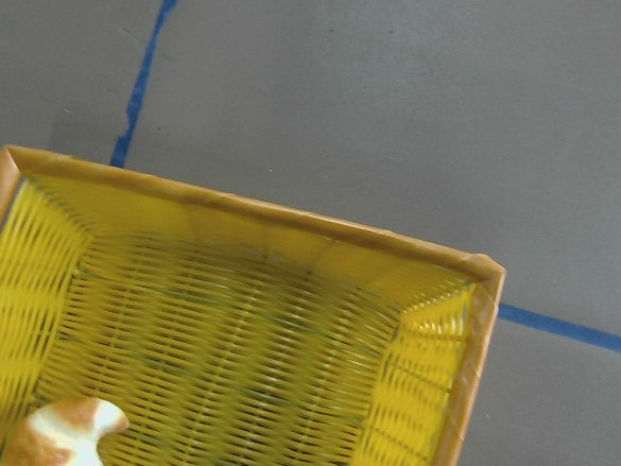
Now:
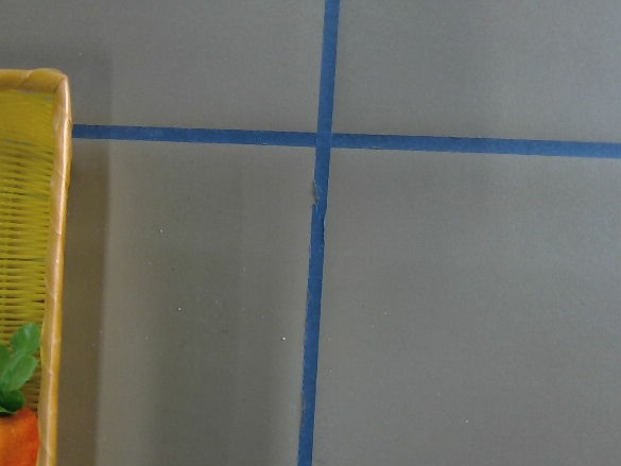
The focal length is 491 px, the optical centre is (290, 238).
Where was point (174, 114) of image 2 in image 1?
[529, 296]
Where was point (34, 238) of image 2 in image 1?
[352, 393]
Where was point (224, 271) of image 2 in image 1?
out of view
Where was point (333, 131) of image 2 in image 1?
out of view
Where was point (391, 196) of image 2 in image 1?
out of view
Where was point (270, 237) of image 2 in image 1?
[603, 450]
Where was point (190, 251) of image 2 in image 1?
[516, 446]
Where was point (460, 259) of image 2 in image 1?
out of view
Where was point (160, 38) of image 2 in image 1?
[531, 214]
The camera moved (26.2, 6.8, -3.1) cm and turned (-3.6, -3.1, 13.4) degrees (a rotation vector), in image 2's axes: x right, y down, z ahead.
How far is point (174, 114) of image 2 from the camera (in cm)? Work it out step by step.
Same point in image 1: (529, 296)
Lens distortion: small
Corrected for the turn = (529, 296) rotated by (3.6, 3.1, -13.4) degrees = (566, 205)
Parallax in x = 566 - 174 = 392 px
Pixels from centre = 566 - 290 = 276 px
Depth = (focal length * move right - pixels from centre * move ahead) / parallax = (491 * 26.2 - 276 * (-3.1)) / 392 = (12864.2 - (-855.6)) / 392 = 13719.8 / 392 = 35.0 cm
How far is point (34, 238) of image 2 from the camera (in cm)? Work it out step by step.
Same point in image 1: (352, 393)
Lens distortion: small
Corrected for the turn = (352, 393) rotated by (3.6, 3.1, -13.4) degrees = (408, 340)
Parallax in x = 408 - 34 = 374 px
Pixels from centre = 408 - 290 = 118 px
Depth = (focal length * move right - pixels from centre * move ahead) / parallax = (491 * 26.2 - 118 * (-3.1)) / 374 = (12864.2 - (-365.8)) / 374 = 13230 / 374 = 35.4 cm
